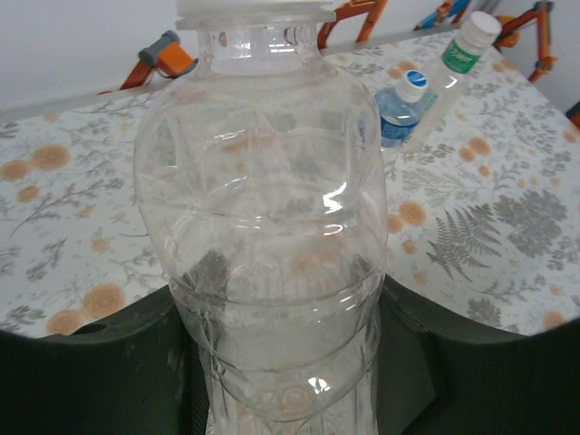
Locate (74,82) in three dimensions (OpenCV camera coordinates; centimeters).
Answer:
(-29.8, -19.0, 49.4)

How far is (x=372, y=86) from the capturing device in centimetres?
62.5

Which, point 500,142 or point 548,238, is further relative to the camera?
point 500,142

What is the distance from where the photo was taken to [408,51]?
701 millimetres

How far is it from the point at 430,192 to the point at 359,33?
375 millimetres

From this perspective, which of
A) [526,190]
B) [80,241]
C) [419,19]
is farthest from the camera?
[419,19]

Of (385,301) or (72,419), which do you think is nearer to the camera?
(72,419)

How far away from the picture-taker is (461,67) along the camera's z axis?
435 mm

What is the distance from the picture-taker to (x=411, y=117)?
1.399ft

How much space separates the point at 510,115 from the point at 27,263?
0.799 m

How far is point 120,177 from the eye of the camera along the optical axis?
0.444m

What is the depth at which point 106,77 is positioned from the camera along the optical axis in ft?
1.680

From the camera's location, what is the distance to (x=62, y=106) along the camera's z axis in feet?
1.581

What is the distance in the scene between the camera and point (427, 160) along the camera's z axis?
22.28 inches

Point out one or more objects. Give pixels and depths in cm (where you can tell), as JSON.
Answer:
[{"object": "clear unlabelled bottle", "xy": [264, 200]}, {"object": "green-and-white-label bottle", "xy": [453, 68], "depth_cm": 43.9}, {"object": "blue-label bottle", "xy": [399, 112], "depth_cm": 42.2}]

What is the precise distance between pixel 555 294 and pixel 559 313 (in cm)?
2.7

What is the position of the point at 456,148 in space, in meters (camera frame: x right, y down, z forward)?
(0.286, -0.118, 0.594)
